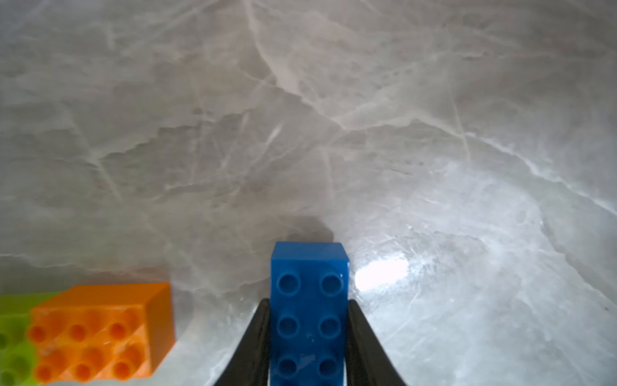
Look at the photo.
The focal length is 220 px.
[request] Which is more near to the fingers, the orange brick seen at 99,331 or the blue brick seen at 308,317?
[reply] blue brick
